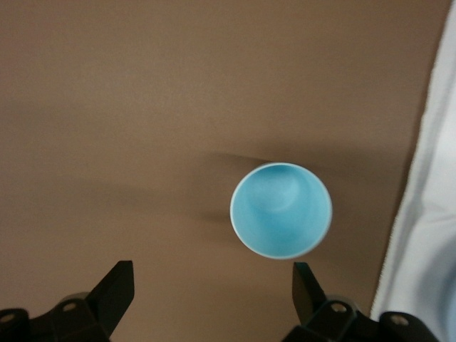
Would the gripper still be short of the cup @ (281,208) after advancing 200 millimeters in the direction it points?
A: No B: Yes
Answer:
A
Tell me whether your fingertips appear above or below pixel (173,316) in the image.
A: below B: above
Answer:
B
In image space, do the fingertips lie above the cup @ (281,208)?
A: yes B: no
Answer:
B
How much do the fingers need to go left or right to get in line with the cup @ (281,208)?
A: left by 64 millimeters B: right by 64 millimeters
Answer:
B
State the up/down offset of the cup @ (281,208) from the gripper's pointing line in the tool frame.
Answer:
Up by 15 millimeters
